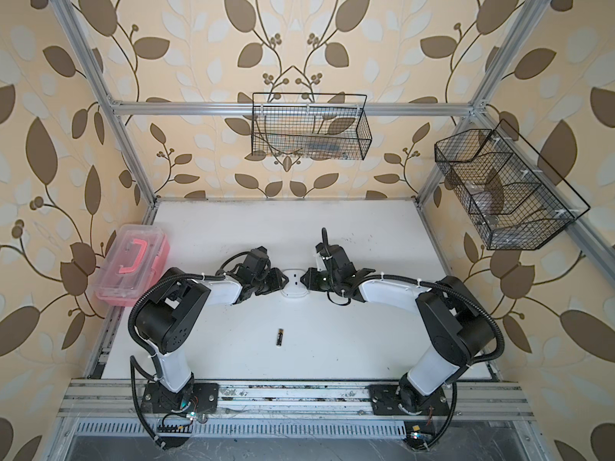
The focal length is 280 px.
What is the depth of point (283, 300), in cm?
93.8
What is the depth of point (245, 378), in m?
0.800
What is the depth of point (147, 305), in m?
0.504
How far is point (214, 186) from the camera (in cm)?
121.3
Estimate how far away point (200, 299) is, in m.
0.500
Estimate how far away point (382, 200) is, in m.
1.241
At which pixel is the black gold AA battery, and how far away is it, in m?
(280, 336), 0.853 m
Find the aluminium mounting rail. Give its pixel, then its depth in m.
(80, 400), 0.762 m
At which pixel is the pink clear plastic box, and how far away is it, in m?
(138, 254), 0.912 m
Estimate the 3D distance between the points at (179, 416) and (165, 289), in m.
0.424
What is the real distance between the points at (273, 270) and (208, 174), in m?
0.540
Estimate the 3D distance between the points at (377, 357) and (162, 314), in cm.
68.9
